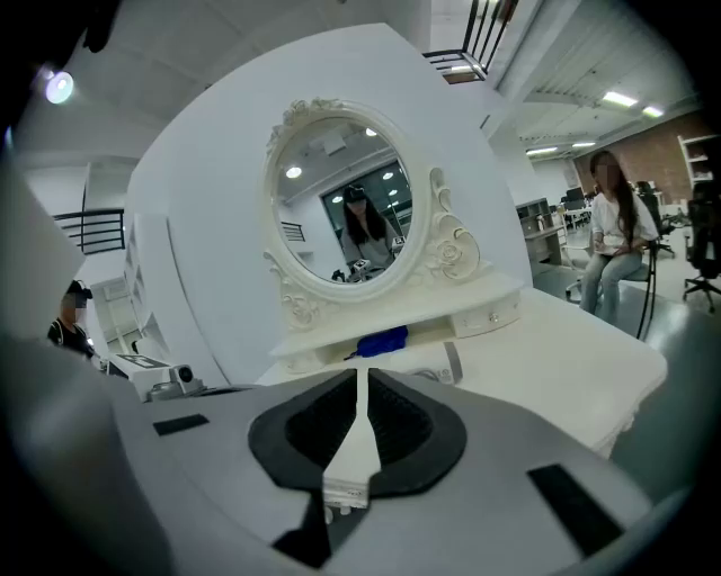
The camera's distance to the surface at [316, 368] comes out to 48.5 cm.
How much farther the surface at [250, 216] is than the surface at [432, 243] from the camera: 14.1 cm.
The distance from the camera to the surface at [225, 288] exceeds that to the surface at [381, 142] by 27.5 cm.
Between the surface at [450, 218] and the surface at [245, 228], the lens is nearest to the surface at [450, 218].
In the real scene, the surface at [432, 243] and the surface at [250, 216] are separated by 65.8 cm, point to point.
